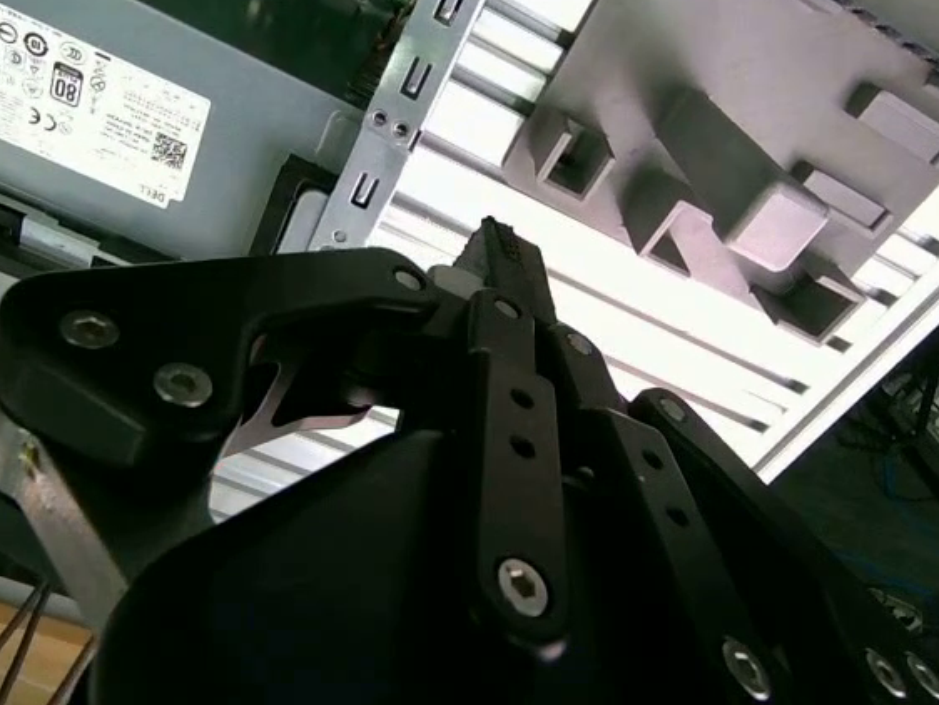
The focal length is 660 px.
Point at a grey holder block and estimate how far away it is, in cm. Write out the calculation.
Position in the image: (767, 218)
Edge pixels: (708, 211), (762, 151)
Span in pixels = sqrt((762 - 708)^2 + (211 - 151)^2) = 81 px
Physical span: about 2.9 cm
Distance = focal length * physical span / span in pixels = 660 * 2.9 / 81 = 23.6 cm
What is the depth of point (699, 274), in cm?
40.1
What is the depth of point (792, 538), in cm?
9.5
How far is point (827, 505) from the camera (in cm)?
164.2
